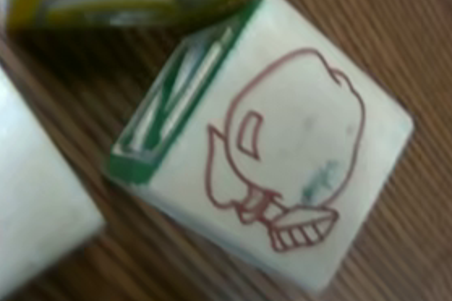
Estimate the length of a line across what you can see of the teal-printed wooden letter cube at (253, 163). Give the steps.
Physical size ≈ 3.0 cm
Edge pixels: (207, 237), (329, 42)
Size in pixels = √((329 − 207)² + (237 − 42)²) = 230 px
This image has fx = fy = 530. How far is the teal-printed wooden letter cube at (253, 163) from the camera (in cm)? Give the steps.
Distance = focal length × physical size / size in pixels = 530 × 3.0 / 230 = 6.9 cm
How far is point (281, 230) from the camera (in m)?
0.069
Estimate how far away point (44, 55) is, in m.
0.083
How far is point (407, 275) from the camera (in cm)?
11.8
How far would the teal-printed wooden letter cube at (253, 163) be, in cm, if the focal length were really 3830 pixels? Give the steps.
Distance = focal length × physical size / size in pixels = 3830 × 3.0 / 230 = 50.0 cm
